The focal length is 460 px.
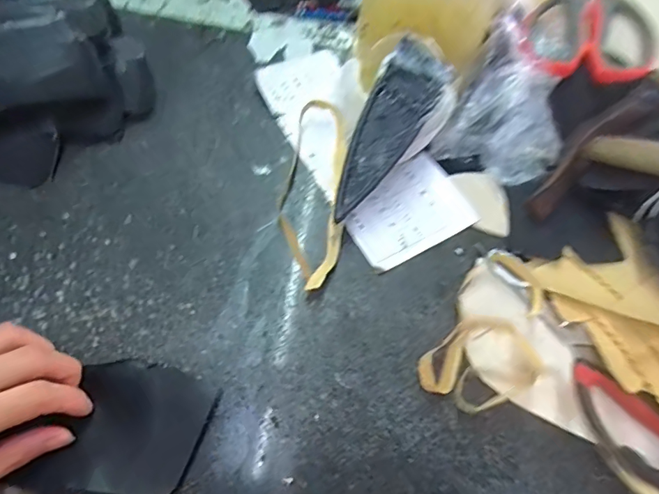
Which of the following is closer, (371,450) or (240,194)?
(371,450)

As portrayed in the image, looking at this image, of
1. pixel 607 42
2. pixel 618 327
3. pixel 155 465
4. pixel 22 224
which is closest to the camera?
pixel 155 465

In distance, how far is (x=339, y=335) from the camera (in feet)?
1.019

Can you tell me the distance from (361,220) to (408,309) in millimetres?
75

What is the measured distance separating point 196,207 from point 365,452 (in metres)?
0.209

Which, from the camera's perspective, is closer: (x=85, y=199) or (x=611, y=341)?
(x=611, y=341)

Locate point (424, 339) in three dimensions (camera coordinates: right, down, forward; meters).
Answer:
(0.065, 0.063, 0.312)

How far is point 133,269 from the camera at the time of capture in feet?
1.057

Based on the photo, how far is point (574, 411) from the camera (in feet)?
0.947

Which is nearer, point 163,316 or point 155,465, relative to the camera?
point 155,465

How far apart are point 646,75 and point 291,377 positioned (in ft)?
1.128

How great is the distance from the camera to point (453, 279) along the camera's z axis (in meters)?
0.332

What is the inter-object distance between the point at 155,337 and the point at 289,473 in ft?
0.401

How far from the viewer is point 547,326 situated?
31.5cm

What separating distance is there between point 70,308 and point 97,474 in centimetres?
10.8

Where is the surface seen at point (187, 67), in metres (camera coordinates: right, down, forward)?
(-0.127, -0.160, 0.404)

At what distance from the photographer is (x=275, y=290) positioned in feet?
1.058

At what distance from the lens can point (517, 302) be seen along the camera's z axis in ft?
1.076

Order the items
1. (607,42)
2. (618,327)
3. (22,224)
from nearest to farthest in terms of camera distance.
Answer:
(618,327) < (22,224) < (607,42)

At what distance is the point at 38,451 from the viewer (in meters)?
0.249

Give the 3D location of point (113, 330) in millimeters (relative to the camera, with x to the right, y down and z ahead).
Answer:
(-144, 56, 303)

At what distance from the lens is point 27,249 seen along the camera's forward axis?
1.062 ft

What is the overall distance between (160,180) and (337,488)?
9.91 inches
